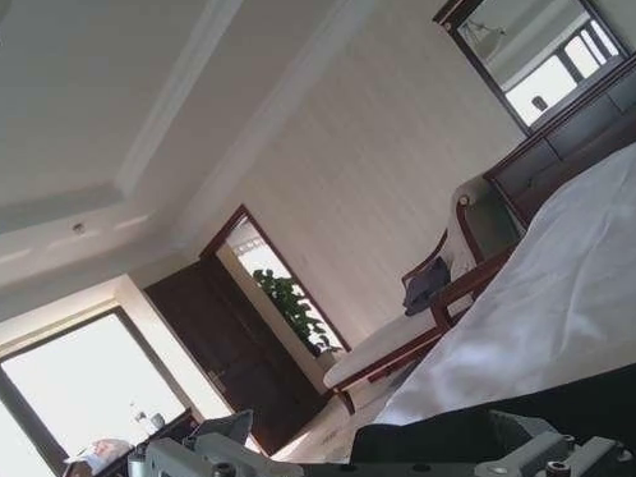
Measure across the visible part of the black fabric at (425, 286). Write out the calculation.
Real span ≈ 40.2 cm
Endpoints: (406, 307), (446, 266)
Span in the image = sqrt((446 - 406)^2 + (307 - 266)^2) = 57 px
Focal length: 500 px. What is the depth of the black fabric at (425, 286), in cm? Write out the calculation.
Depth = focal length * real span / span in the image = 500 * 40.2 / 57 = 352.6 cm
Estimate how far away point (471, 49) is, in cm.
317.8
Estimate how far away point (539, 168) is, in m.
2.836
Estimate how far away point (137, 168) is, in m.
3.686
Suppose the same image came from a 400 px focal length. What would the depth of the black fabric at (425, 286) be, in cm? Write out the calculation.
Depth = focal length * real span / span in the image = 400 * 40.2 / 57 = 282.1 cm
